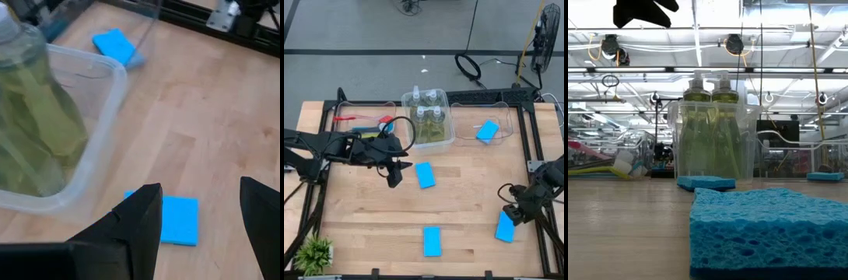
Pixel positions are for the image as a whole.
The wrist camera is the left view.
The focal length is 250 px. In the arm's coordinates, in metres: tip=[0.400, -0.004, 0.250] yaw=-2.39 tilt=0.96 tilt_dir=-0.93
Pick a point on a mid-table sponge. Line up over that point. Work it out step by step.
Mid-table sponge: at (173, 219)
Spot straight below the gripper: (155, 270)
Offset right in the picture ≈ 0.021 m
Offset up in the picture ≈ 0.060 m
Picture right, in the arm's axes = (cos(yaw), sin(yaw)) = (cos(-2.39), sin(-2.39)) = (-0.731, -0.683)
Picture up, in the arm's axes = (-sin(yaw), cos(yaw)) = (0.683, -0.731)
Move = offset right × picture right + offset up × picture up = 0.021 × (-0.731, -0.683) + 0.060 × (0.683, -0.731) = (0.026, -0.058) m
Goal = tip + move = (0.400, -0.004) + (0.026, -0.058) = (0.426, -0.062) m
Distance to move = √(0.026² + (-0.058)²) = 0.064 m
Lined up already (within 0.02 m)? 0.064 ≥ 0.02, so no
